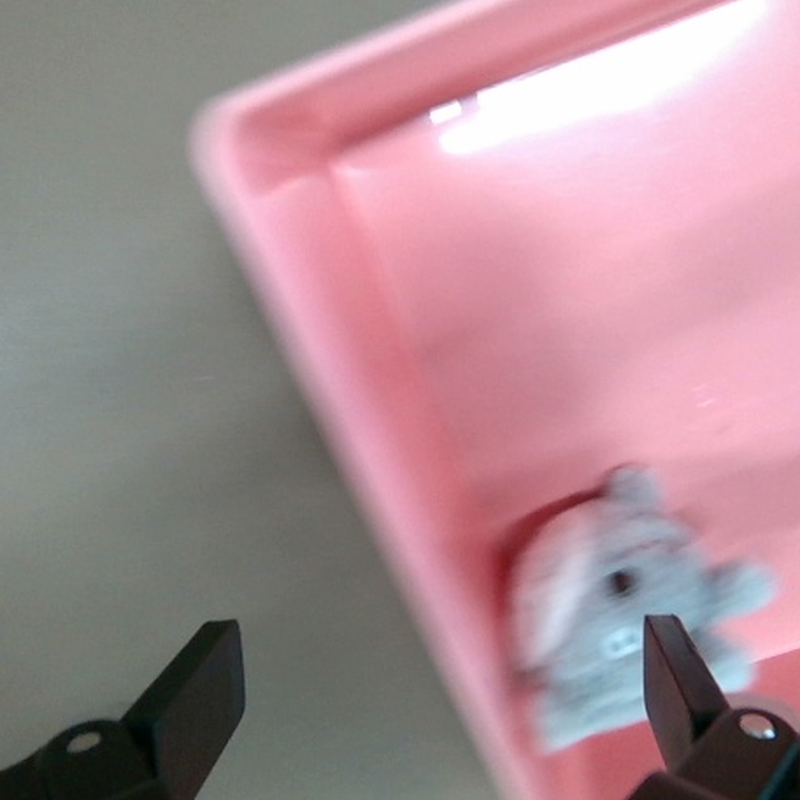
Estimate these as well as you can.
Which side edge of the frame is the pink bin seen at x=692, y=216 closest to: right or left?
Right
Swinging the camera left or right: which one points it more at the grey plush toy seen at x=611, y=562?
Right
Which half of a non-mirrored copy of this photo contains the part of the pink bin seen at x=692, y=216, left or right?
Right
